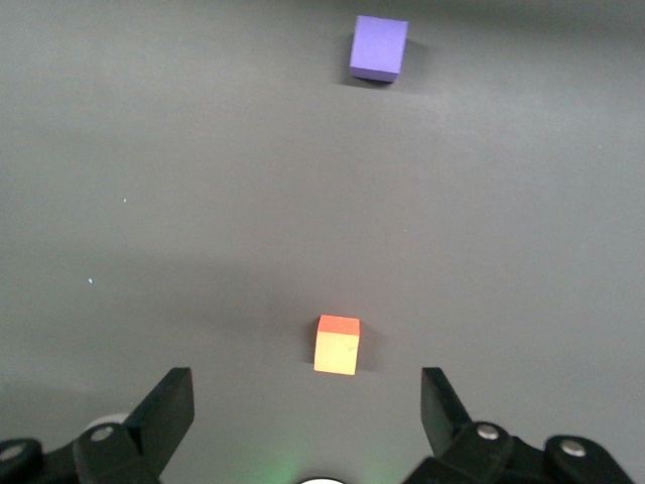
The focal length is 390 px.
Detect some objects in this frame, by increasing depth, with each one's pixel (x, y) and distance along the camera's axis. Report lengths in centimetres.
- purple cube: [379, 43]; 47.4 cm
- orange cube: [338, 338]; 55.8 cm

